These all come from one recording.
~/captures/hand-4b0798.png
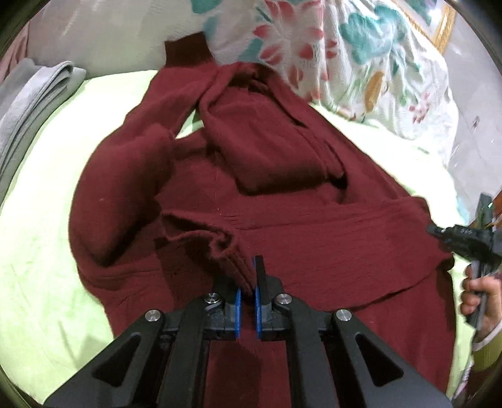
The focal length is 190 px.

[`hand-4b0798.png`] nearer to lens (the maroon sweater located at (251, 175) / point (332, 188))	maroon sweater located at (251, 175)
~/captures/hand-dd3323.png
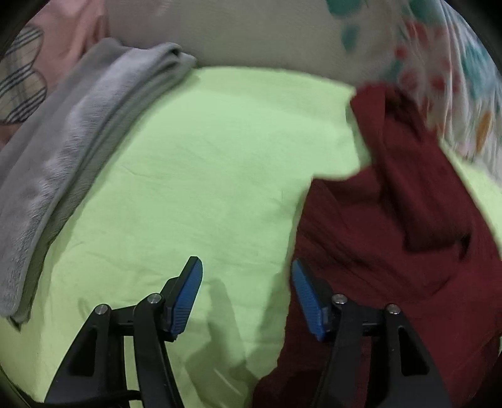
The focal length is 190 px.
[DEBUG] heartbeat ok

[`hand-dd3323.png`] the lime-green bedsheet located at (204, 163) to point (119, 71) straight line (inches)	9.5
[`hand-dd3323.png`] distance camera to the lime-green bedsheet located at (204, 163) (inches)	7.5
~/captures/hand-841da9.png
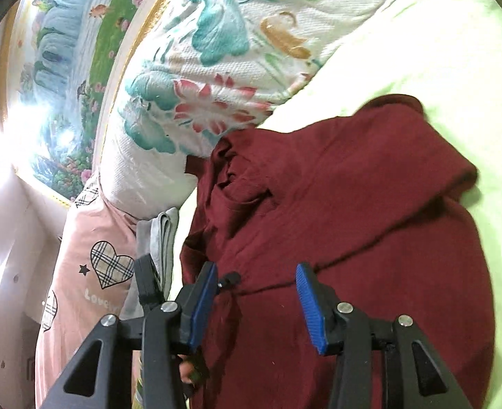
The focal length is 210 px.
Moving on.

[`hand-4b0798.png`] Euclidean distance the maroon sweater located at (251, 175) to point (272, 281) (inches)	4.7
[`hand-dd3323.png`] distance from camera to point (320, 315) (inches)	2.7
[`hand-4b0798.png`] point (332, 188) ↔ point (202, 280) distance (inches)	7.3
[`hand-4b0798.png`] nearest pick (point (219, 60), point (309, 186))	point (309, 186)
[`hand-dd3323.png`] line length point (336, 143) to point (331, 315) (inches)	8.0
